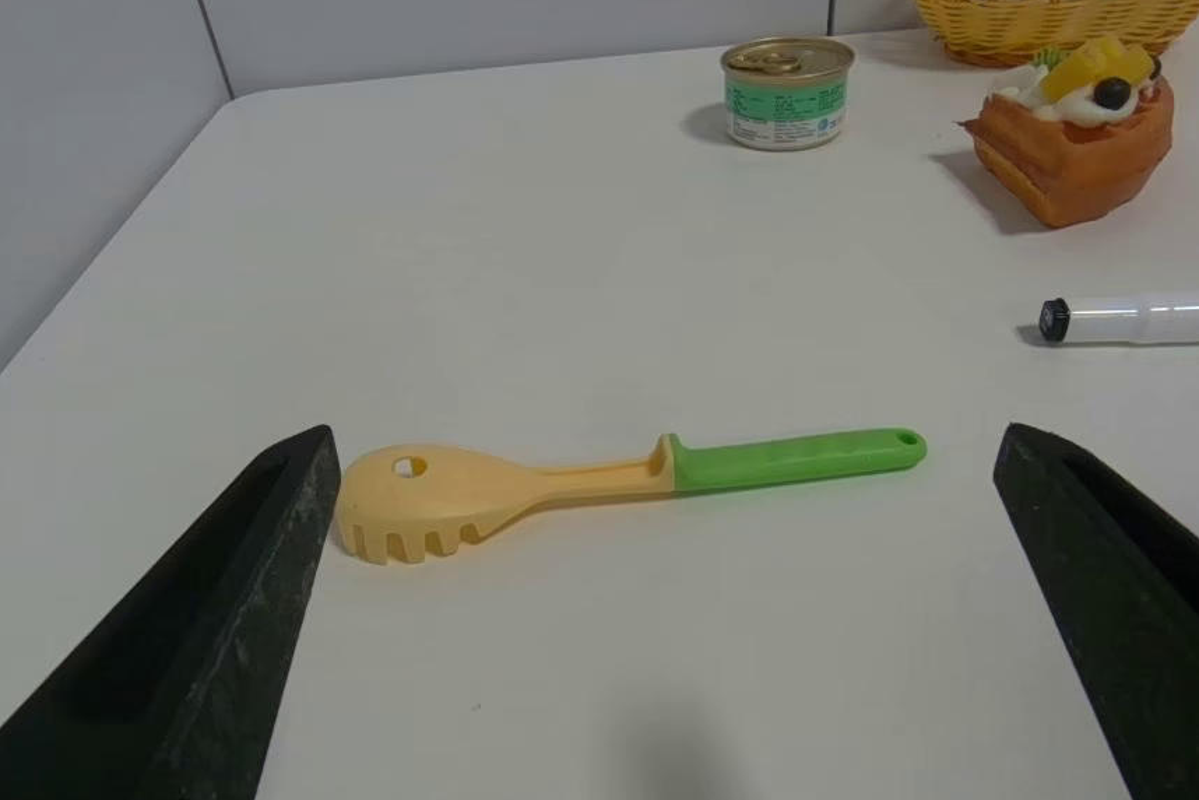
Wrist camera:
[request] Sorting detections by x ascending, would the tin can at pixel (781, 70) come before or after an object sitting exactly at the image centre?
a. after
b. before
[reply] a. after
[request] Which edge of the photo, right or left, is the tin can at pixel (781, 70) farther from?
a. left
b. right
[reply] a. left
